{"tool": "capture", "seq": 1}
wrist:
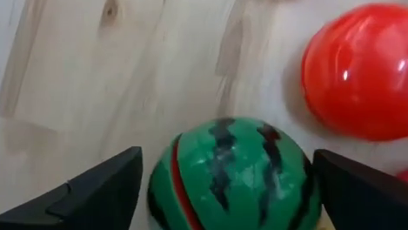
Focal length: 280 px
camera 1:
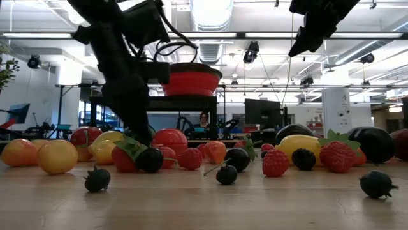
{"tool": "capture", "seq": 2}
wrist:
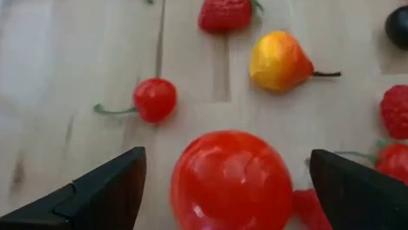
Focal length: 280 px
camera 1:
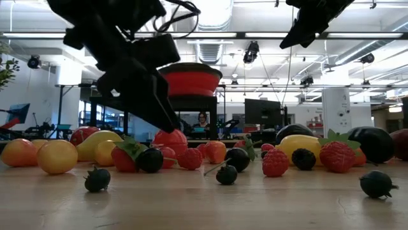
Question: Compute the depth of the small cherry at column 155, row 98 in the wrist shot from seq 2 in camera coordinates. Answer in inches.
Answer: Approx. 6.0 inches

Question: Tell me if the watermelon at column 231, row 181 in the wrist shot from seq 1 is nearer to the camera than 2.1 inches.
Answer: No

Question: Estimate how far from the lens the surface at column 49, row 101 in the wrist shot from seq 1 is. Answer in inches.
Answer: Approx. 5.6 inches

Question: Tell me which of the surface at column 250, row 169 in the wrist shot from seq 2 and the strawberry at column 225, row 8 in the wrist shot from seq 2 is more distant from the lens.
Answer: The strawberry at column 225, row 8 in the wrist shot from seq 2

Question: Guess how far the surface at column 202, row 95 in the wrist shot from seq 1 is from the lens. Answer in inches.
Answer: Approx. 5.5 inches

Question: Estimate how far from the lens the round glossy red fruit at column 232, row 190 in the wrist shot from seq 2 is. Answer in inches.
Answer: Approx. 4.3 inches

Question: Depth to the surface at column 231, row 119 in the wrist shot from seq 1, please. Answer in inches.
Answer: Approx. 4.1 inches

